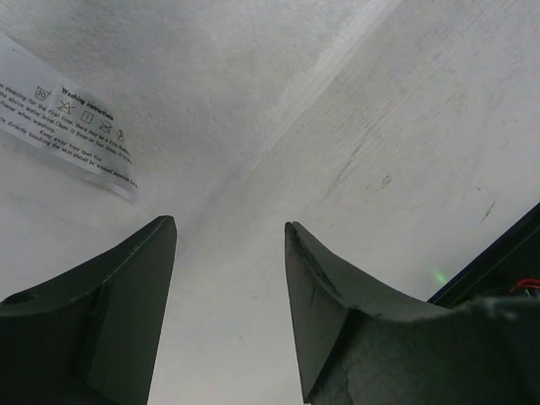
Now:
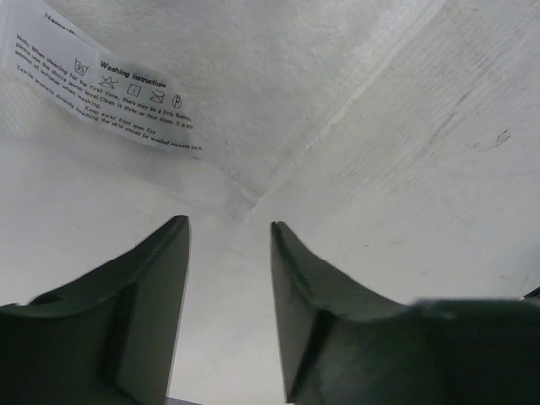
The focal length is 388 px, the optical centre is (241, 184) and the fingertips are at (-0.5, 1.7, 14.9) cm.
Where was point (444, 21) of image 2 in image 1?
[339, 92]
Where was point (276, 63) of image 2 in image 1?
[203, 119]
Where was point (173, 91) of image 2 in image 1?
[119, 125]
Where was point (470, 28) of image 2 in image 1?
[358, 98]
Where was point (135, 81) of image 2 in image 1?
[89, 109]
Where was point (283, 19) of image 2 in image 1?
[211, 85]
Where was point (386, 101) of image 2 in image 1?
[299, 152]
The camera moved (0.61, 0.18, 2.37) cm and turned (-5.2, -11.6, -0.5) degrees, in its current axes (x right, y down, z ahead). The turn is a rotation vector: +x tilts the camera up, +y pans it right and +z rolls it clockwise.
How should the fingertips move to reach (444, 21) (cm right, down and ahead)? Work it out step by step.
Match in image 1: (339, 92)
Lens distortion: small, but there's too little parallax to triangulate reliably
Depth: about 14.5 cm
Right of the camera: about 7.7 cm
Down from the camera: about -6.2 cm
From the fingertips = (right, down, depth) - fingertips = (7.7, -6.2, 14.5) - (-0.5, 1.7, 14.9) = (8.2, -7.9, -0.4) cm
Between the fingers? no
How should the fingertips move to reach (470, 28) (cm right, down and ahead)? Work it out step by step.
Match in image 1: (358, 98)
Lens distortion: small, but there's too little parallax to triangulate reliably
Depth: about 14.8 cm
Right of the camera: about 8.9 cm
Down from the camera: about -6.0 cm
From the fingertips = (right, down, depth) - fingertips = (8.9, -6.0, 14.8) - (-0.5, 1.7, 14.9) = (9.4, -7.7, -0.1) cm
Between the fingers? no
